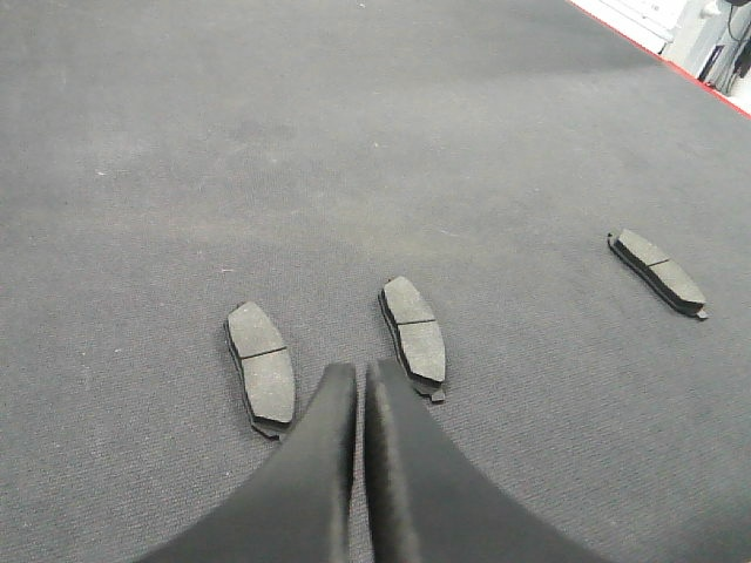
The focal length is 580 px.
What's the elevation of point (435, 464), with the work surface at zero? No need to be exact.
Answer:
10 inches.
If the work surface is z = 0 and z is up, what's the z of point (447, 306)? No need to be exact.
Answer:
0 inches.
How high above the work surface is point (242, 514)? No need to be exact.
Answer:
10 inches.
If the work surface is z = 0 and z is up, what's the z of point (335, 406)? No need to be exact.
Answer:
10 inches.
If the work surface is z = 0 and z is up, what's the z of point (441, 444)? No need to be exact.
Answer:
10 inches.
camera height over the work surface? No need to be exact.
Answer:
13 inches.
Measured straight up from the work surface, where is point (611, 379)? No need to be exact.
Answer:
0 inches.
